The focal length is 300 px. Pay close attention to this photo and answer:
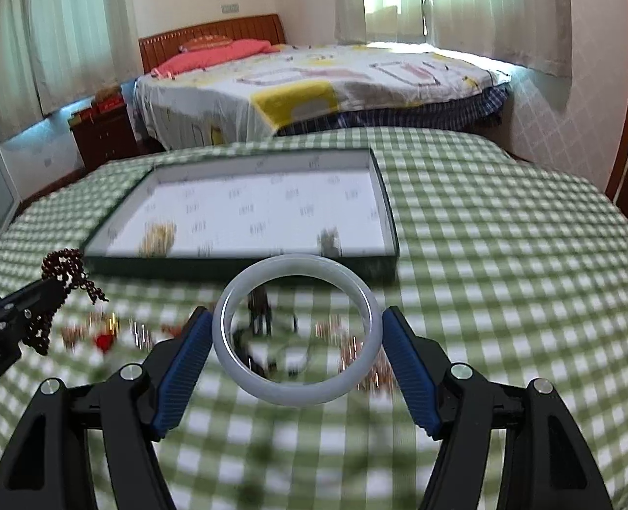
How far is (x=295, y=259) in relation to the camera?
13.8cm

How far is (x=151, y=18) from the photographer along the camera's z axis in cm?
161.5

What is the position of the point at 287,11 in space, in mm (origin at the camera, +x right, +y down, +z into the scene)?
(-214, -2251, 2116)

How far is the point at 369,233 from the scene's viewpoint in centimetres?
29.6

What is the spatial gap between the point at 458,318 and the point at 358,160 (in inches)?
9.95

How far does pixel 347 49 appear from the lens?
1.51 metres

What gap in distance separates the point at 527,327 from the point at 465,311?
5.9 centimetres

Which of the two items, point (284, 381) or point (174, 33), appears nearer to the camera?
point (284, 381)

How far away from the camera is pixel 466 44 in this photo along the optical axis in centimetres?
116.5

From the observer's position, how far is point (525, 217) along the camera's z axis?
30.1 cm

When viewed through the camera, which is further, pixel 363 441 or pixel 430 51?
pixel 430 51

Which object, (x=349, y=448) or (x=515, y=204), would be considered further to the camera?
(x=515, y=204)

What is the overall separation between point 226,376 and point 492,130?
1.81 meters

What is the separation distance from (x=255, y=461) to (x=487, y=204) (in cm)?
35.5

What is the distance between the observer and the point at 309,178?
38.7 centimetres

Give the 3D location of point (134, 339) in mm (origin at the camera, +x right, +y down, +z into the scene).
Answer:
(-150, 74, 215)

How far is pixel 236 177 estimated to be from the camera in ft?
1.35

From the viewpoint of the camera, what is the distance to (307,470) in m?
0.14

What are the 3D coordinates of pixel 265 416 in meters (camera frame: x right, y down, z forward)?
(-0.030, 0.103, 0.171)

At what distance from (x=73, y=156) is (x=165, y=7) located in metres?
1.48

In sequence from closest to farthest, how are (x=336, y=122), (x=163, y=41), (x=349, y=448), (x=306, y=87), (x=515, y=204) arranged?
(x=349, y=448) < (x=515, y=204) < (x=306, y=87) < (x=336, y=122) < (x=163, y=41)

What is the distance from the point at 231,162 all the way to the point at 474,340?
1.206ft

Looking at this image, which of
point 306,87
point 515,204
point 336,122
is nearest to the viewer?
point 515,204
